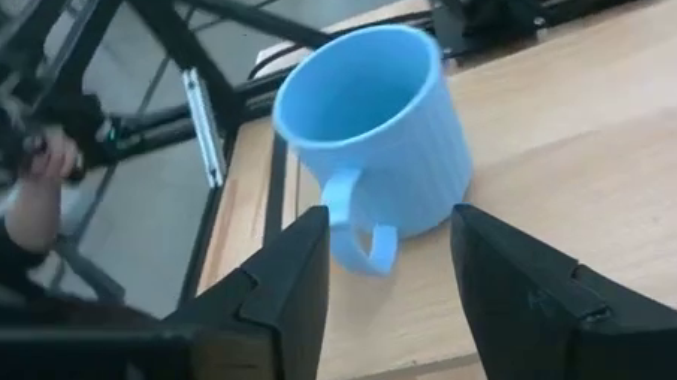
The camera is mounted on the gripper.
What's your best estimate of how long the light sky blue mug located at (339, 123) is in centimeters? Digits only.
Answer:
11.5
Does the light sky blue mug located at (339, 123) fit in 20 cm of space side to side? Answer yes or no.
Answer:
Yes
